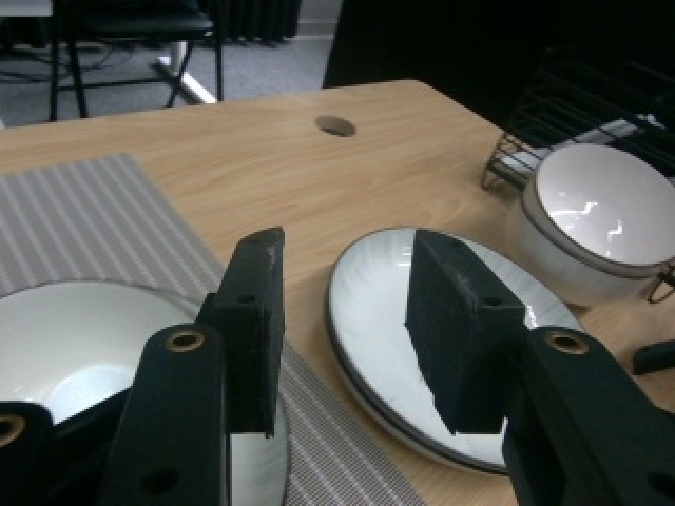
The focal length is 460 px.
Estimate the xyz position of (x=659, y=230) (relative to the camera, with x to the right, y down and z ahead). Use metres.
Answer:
(0.233, -0.016, 0.347)

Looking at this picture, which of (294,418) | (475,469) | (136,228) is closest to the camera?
(475,469)

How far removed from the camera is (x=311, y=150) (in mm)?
482

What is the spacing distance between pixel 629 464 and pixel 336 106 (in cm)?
56.7

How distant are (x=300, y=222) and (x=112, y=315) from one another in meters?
0.20

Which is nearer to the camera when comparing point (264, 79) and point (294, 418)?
point (294, 418)

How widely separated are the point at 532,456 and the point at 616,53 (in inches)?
56.65

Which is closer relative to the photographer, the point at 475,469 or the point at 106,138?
the point at 475,469

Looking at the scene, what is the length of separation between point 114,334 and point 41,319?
3.2cm

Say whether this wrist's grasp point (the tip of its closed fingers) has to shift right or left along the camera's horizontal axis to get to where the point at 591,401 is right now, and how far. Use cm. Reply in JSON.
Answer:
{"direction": "right", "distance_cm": 3.0}

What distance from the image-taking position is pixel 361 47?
1.54m

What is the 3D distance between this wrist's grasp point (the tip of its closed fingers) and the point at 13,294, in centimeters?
15.2

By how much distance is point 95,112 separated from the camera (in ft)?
5.13

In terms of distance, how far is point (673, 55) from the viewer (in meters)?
1.14

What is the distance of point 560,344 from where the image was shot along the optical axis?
0.236 feet

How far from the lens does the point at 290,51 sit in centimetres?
246.8

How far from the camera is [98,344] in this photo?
0.21 metres

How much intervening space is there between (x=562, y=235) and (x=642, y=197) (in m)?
0.09

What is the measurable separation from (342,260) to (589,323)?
0.23 metres

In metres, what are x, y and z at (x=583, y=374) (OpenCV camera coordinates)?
(0.033, 0.017, 0.064)

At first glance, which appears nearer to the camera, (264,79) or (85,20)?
(85,20)

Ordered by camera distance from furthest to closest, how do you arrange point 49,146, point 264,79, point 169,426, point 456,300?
1. point 264,79
2. point 49,146
3. point 456,300
4. point 169,426

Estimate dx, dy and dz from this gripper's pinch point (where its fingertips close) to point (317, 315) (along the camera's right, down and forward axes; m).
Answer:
(-0.016, 0.035, 0.202)

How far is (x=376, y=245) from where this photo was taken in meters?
0.33

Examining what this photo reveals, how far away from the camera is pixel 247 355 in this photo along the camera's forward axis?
0.07 meters

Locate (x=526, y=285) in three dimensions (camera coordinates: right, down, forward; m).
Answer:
(0.137, 0.024, 0.343)

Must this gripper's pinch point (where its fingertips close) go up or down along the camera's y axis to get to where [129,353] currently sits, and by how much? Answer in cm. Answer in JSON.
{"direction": "down", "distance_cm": 4.1}
